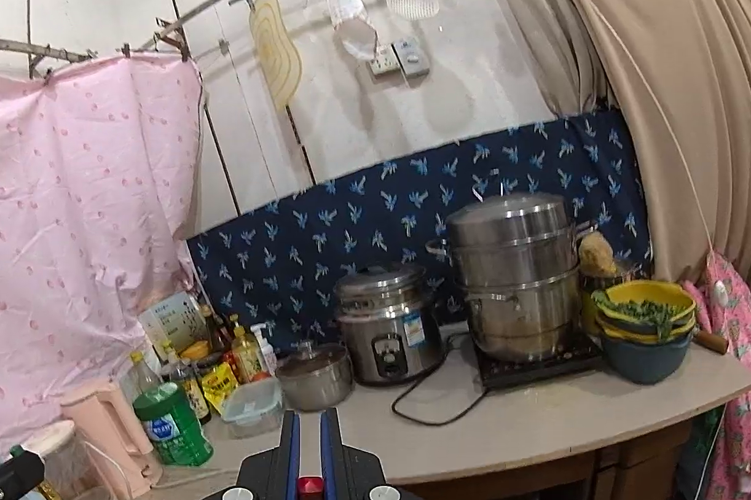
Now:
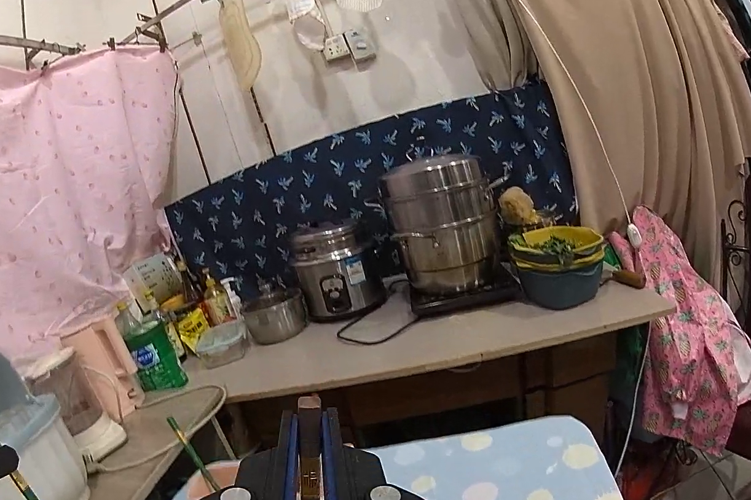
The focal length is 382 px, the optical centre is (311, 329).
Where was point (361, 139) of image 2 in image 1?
[417, 168]
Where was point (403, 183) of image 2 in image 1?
[478, 232]
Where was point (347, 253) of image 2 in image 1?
[404, 309]
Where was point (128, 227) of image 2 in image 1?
[144, 264]
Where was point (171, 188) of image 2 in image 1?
[194, 217]
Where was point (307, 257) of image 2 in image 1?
[357, 311]
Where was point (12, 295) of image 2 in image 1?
[3, 351]
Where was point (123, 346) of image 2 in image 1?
[134, 420]
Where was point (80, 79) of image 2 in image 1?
[89, 90]
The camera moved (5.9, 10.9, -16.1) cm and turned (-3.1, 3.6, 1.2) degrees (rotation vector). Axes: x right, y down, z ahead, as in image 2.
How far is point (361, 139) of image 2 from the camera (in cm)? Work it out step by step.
Match in image 1: (417, 168)
Lens distortion: too large to triangulate
Depth by eye ≈ 109.7 cm
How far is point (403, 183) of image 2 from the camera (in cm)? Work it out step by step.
Match in image 1: (478, 232)
Lens distortion: too large to triangulate
Depth by eye ≈ 81.1 cm
